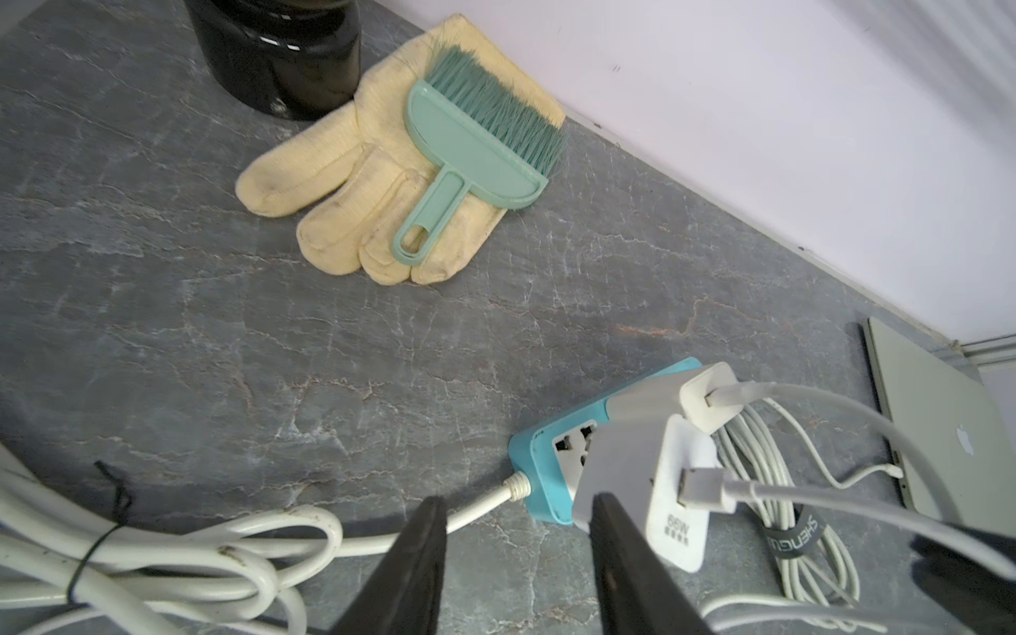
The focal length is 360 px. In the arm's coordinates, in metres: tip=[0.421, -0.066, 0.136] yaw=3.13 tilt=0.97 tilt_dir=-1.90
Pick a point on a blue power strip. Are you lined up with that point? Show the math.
Blue power strip: pixel (531, 446)
Spot straight below the gripper: (419, 500)
Error right in the picture ≈ 0.054 m
Error up in the picture ≈ 0.026 m
Picture right, in the arm's axes = (cos(yaw), sin(yaw)) = (cos(3.13), sin(3.13)) = (-1.000, 0.012)
Picture up, in the arm's axes = (-sin(yaw), cos(yaw)) = (-0.012, -1.000)
Move = error right × picture right + error up × picture up = 0.054 × (-1.000, 0.012) + 0.026 × (-0.012, -1.000) = (-0.054, -0.025) m
Target = tip + move = (0.421, -0.066) + (-0.054, -0.025) = (0.367, -0.091) m
Length of the move = √((-0.054)² + (-0.025)²) = 0.060 m
Lined up (within 0.02 m)? 0.060 ≥ 0.02, so no
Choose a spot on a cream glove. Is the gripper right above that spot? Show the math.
Cream glove: pixel (357, 148)
Spot straight below the gripper: (419, 500)
Error right in the picture ≈ -0.065 m
Error up in the picture ≈ 0.200 m
Picture right, in the arm's axes = (cos(yaw), sin(yaw)) = (cos(3.13), sin(3.13)) = (-1.000, 0.012)
Picture up, in the arm's axes = (-sin(yaw), cos(yaw)) = (-0.012, -1.000)
Move = error right × picture right + error up × picture up = -0.065 × (-1.000, 0.012) + 0.200 × (-0.012, -1.000) = (0.063, -0.201) m
Target = tip + move = (0.421, -0.066) + (0.063, -0.201) = (0.484, -0.267) m
Length of the move = √(0.063² + (-0.201)²) = 0.211 m
Lined up (within 0.02 m)? 0.211 ≥ 0.02, so no
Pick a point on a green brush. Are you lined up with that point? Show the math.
Green brush: pixel (495, 146)
Spot straight below the gripper: (419, 500)
Error right in the picture ≈ 0.029 m
Error up in the picture ≈ 0.232 m
Picture right, in the arm's axes = (cos(yaw), sin(yaw)) = (cos(3.13), sin(3.13)) = (-1.000, 0.012)
Picture up, in the arm's axes = (-sin(yaw), cos(yaw)) = (-0.012, -1.000)
Move = error right × picture right + error up × picture up = 0.029 × (-1.000, 0.012) + 0.232 × (-0.012, -1.000) = (-0.032, -0.232) m
Target = tip + move = (0.421, -0.066) + (-0.032, -0.232) = (0.389, -0.298) m
Length of the move = √((-0.032)² + (-0.232)²) = 0.234 m
Lined up (within 0.02 m)? 0.234 ≥ 0.02, so no
